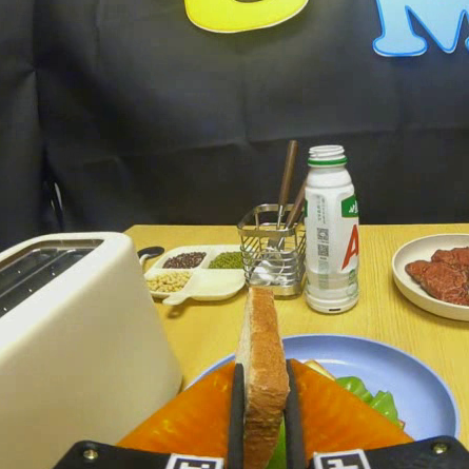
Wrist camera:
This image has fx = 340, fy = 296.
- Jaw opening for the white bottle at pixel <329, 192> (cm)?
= 5.3
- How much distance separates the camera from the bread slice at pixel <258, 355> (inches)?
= 4.9
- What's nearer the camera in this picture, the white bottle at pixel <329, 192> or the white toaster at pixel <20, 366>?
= white toaster
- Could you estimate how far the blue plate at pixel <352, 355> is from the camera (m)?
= 0.263
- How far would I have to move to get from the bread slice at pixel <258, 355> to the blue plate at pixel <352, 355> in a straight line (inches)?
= 7.0
